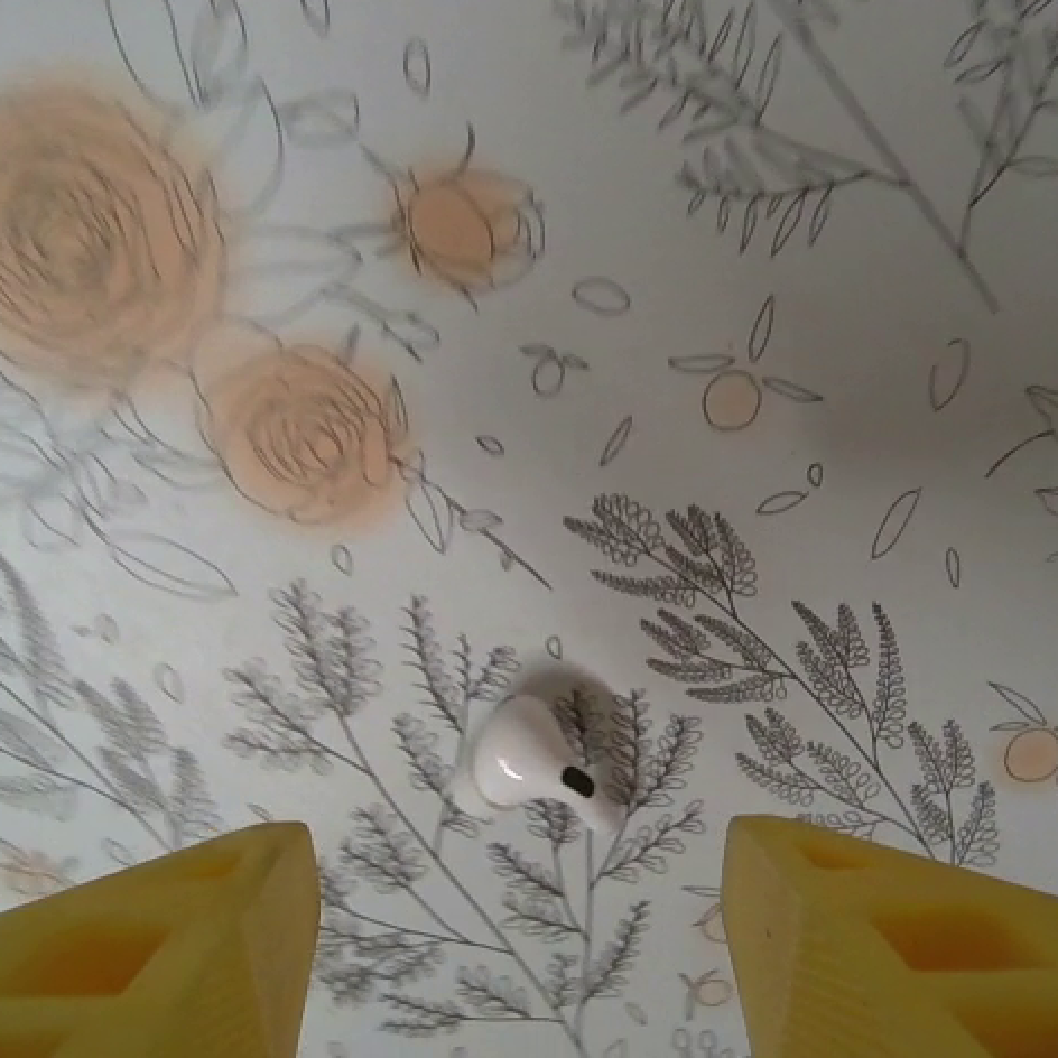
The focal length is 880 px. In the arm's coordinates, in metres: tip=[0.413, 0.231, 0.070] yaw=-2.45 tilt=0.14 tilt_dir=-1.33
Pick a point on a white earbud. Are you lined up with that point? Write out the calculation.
White earbud: at (516, 763)
Going straight down, the gripper lands at: (495, 641)
Gap right in the image: about 0.001 m
Gap up in the image: about -0.015 m
Image right, in the arm's axes = (cos(yaw), sin(yaw)) = (cos(-2.45), sin(-2.45)) = (-0.770, -0.638)
Image up, in the arm's axes = (-sin(yaw), cos(yaw)) = (0.638, -0.770)
Move = gap right * image right + gap up * image up = 0.001 * (-0.770, -0.638) + (-0.015) * (0.638, -0.770) = (-0.010, 0.011) m
Target = tip + move = (0.413, 0.231) + (-0.010, 0.011) = (0.403, 0.242) m
Length of the move = sqrt((-0.010)^2 + 0.011^2) = 0.015 m
Lined up (within 0.02 m)? 0.015 < 0.02, so yes
